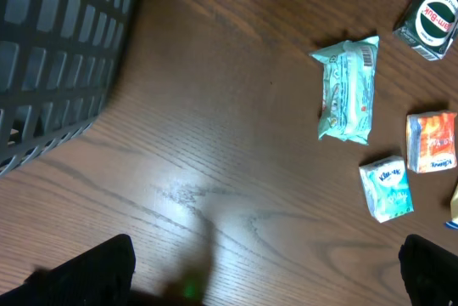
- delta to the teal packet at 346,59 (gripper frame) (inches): 3.5 right / 1.3 up / 9.6 forward
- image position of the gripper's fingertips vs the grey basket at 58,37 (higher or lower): lower
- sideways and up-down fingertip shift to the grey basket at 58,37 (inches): 5.0 left / 2.5 up
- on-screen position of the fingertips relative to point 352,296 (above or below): above
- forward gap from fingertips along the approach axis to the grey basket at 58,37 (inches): 4.4
